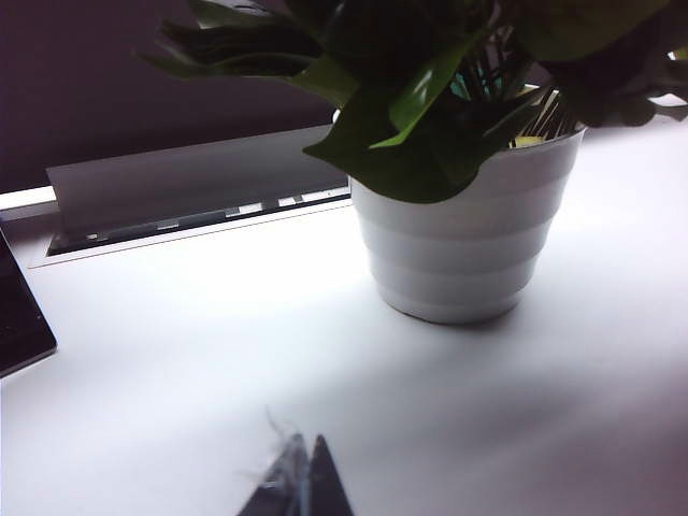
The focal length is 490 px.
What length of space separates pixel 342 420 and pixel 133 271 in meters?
0.255

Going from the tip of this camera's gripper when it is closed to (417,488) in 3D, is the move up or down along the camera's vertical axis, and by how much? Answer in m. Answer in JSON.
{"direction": "down", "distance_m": 0.071}

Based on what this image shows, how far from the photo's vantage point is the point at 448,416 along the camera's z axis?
268 millimetres

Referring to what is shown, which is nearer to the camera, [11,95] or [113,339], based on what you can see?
[113,339]

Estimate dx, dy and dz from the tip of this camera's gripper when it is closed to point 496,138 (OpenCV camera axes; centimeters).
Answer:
(6.0, -8.1, 7.8)

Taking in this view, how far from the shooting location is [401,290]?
332 mm

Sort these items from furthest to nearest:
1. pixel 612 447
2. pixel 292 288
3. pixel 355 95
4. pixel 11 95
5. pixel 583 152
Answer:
pixel 583 152 → pixel 11 95 → pixel 292 288 → pixel 612 447 → pixel 355 95

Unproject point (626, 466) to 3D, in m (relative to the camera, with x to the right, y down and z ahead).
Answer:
(0.132, 0.100, 0.236)

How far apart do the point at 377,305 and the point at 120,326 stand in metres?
0.189

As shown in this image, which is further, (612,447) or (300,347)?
(300,347)

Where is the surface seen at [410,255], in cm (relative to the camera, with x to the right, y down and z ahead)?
(3.6, -0.2, 30.5)

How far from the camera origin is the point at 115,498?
0.238 metres

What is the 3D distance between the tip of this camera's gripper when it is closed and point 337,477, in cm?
16.1

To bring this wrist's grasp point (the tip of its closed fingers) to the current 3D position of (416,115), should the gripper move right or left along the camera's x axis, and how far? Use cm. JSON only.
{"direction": "right", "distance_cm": 3.0}

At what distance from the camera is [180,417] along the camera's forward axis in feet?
0.920

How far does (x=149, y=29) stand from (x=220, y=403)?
406 mm

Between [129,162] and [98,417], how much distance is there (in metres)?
0.324

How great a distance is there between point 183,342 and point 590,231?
0.352 m

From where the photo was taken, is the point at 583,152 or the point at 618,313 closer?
the point at 618,313

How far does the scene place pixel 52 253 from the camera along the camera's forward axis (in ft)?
1.531

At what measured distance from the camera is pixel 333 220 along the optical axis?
1.594ft

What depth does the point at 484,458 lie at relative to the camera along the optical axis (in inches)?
9.62

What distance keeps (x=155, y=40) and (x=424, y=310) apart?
1.329ft

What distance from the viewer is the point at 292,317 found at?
1.164 ft

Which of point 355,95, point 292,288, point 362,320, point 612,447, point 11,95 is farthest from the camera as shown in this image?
point 11,95

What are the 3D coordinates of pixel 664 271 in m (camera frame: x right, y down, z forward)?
(0.239, 0.009, 0.376)

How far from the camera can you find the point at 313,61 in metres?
0.204
